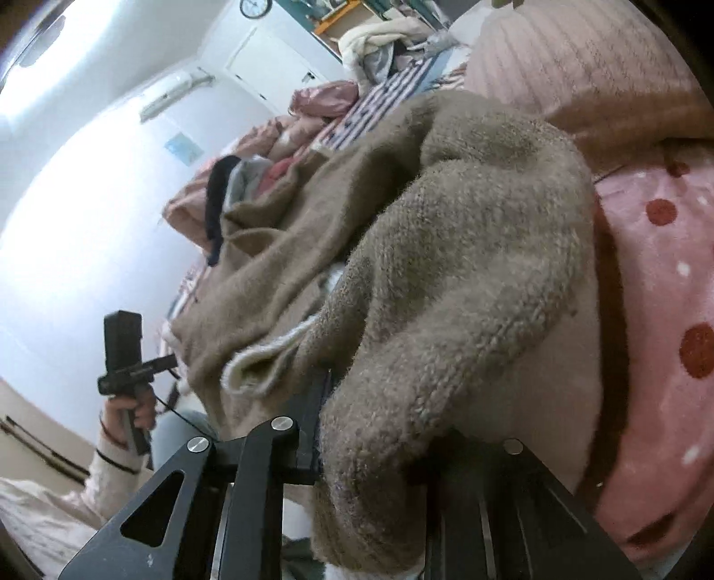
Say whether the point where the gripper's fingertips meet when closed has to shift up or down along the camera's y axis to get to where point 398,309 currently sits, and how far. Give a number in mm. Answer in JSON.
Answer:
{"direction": "up", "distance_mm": 35}

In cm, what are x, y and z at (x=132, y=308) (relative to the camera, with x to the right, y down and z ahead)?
(-196.3, 5.2, 189.7)

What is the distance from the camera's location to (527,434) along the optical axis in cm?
7.8

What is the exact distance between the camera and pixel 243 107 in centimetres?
274.0

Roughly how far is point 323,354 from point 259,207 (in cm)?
33.8

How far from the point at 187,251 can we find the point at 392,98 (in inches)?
96.27

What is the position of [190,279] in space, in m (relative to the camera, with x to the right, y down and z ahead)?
(-0.697, -0.100, 1.047)

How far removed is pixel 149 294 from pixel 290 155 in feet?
6.272

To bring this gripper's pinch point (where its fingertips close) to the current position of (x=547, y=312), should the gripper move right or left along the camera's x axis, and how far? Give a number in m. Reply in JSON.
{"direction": "right", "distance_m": 0.042}

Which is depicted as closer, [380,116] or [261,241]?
[261,241]

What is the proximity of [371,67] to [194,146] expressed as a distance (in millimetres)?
2164

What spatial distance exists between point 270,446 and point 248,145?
121.0cm

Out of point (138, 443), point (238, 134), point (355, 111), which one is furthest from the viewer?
point (238, 134)

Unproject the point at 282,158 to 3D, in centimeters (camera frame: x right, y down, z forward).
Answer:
(-31.6, -65.8, 110.1)

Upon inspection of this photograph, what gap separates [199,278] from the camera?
0.868 metres

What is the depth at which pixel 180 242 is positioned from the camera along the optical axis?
2.272 metres

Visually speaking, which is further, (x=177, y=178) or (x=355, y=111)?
(x=177, y=178)

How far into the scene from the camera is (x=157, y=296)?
2.082 m

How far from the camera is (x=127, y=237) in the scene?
1889 millimetres

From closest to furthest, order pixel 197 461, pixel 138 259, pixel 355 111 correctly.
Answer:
pixel 197 461, pixel 355 111, pixel 138 259

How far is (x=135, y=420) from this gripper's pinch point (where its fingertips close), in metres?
0.361

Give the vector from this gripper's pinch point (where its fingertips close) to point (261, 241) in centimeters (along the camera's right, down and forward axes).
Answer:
(-12.6, -12.1, 23.0)

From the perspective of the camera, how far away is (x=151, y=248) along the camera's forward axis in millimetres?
2056

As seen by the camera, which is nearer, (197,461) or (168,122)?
(197,461)

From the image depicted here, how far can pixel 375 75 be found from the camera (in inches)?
53.44

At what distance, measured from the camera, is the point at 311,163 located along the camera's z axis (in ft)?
1.403

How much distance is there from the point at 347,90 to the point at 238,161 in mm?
773
